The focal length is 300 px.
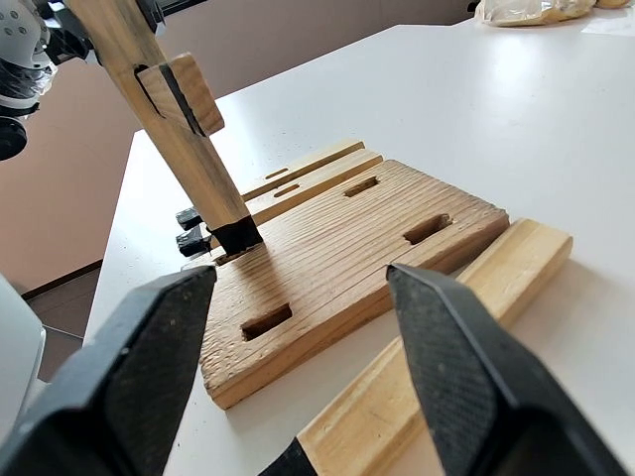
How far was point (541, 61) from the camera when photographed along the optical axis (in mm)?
425

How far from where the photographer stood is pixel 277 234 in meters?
0.251

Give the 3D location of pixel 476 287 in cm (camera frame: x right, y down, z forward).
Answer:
(9.5, 1.8, 17.2)

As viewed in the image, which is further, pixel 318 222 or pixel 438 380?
pixel 318 222

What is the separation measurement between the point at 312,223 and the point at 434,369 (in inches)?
7.37

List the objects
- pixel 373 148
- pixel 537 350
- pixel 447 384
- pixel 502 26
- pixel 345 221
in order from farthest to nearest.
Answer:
pixel 502 26 > pixel 373 148 > pixel 345 221 > pixel 537 350 > pixel 447 384

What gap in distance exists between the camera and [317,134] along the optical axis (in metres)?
0.445

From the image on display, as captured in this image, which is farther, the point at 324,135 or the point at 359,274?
the point at 324,135

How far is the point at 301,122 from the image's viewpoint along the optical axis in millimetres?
500

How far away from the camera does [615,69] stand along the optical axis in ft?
1.158

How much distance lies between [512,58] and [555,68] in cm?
8.4

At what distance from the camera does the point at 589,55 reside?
0.399 meters

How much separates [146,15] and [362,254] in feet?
0.632

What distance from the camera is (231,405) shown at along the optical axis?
0.561 feet

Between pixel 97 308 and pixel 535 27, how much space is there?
797 mm

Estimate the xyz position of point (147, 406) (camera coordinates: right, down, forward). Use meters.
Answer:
(-0.034, 0.031, 0.062)

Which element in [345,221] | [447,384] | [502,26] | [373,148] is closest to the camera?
[447,384]

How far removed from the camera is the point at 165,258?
0.322 m

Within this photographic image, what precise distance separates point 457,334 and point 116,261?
0.379 m

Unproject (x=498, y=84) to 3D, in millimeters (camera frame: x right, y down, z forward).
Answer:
(253, -230, 406)

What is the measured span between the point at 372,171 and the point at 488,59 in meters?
0.377

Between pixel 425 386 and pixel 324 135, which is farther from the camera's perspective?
pixel 324 135

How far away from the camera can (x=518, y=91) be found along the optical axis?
0.379m
